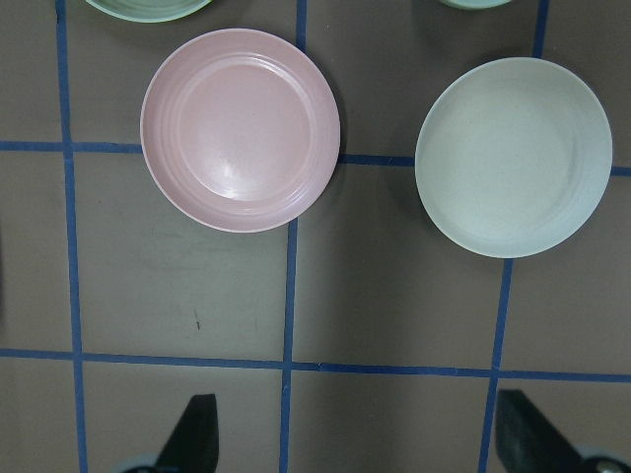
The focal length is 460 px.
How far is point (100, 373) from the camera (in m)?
0.53
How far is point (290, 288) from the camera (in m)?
0.51
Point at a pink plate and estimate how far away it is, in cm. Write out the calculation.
Pixel: (240, 118)
Endpoints: (240, 30), (240, 232)
Apparent span = 232 - 30 = 202 px
Actual span ≈ 20.0 cm
Depth = focal length * actual span / apparent span = 460 * 20.0 / 202 = 45.5 cm
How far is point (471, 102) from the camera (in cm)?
46.5
